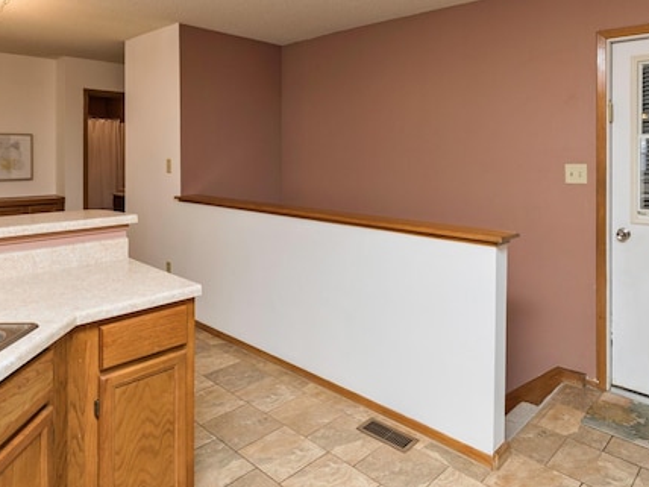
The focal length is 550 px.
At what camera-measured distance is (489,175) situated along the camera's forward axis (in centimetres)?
340

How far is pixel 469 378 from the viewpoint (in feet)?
7.61

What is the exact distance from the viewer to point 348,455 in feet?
7.70

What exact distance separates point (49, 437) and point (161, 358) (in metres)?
0.39

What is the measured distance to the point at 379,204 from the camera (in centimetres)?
404

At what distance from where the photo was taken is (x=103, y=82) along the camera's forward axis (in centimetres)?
548

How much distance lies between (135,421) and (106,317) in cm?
35

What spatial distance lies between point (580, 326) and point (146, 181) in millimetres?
3255

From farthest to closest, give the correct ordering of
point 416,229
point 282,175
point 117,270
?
1. point 282,175
2. point 416,229
3. point 117,270

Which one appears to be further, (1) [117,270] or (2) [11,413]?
(1) [117,270]

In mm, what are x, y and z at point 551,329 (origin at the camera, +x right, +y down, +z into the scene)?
(1287, 491, 3194)

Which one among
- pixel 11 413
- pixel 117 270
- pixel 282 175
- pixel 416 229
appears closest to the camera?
pixel 11 413

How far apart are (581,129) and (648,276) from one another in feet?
2.74

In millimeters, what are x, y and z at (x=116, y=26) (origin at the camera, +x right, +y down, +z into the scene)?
(-1524, -1585, 3974)

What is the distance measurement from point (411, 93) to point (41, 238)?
2591 millimetres

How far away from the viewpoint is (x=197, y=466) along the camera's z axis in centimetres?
224

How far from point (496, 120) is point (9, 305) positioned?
277 centimetres

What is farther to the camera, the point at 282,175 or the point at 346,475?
the point at 282,175

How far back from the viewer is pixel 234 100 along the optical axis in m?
4.36

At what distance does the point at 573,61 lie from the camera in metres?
2.99

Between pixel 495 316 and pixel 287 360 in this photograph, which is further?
pixel 287 360

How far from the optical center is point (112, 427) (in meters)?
1.61

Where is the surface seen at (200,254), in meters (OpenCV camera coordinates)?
(-0.88, 0.07, 3.89)
